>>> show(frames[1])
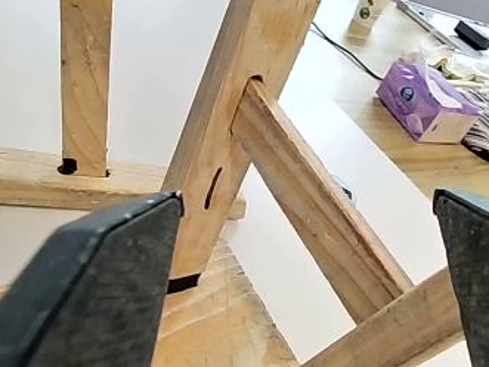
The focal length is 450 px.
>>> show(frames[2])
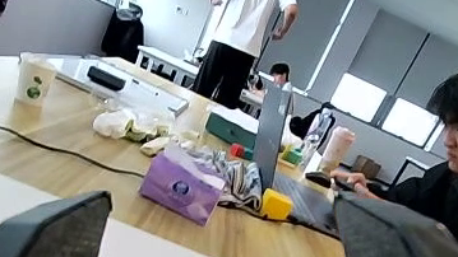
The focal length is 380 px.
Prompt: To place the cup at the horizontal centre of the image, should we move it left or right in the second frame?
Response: Right

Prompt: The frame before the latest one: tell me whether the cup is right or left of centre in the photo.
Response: Right

